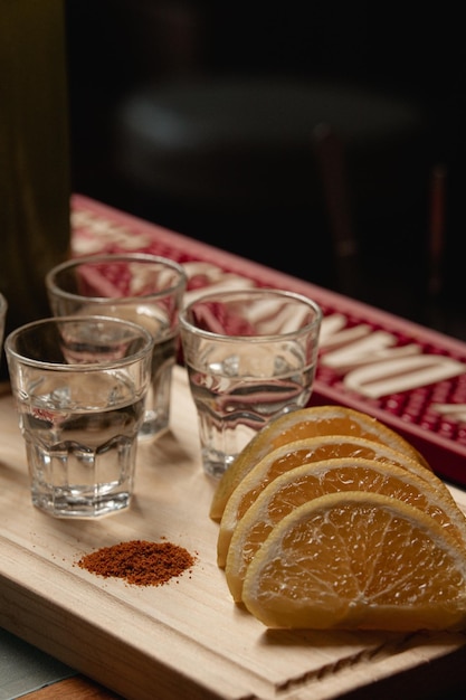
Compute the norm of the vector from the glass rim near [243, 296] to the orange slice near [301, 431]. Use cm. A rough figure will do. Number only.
9
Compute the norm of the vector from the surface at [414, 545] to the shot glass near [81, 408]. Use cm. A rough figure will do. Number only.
12
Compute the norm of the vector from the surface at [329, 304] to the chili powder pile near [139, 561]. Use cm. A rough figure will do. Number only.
22
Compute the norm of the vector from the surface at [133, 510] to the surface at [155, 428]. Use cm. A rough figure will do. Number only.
6
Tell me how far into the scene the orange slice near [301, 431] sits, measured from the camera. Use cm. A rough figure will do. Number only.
57
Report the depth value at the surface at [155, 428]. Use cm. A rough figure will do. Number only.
65
